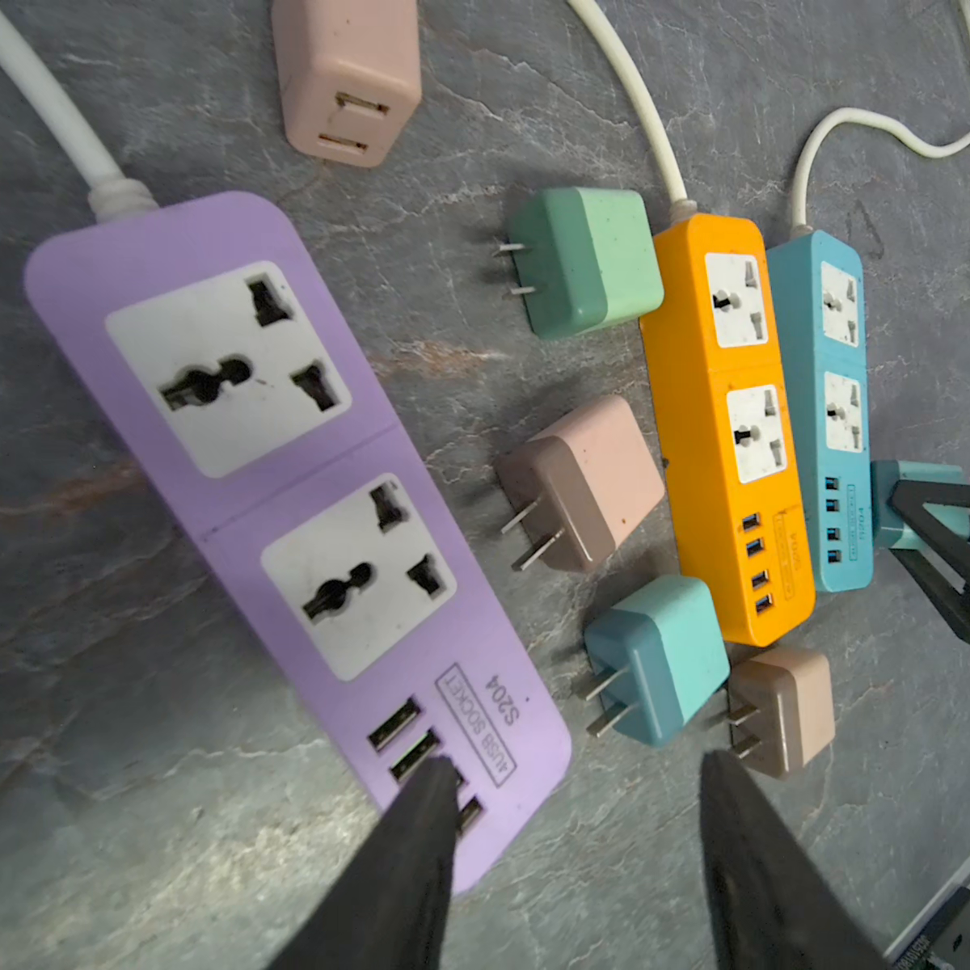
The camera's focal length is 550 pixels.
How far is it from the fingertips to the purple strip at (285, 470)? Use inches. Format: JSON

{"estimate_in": 3.3}

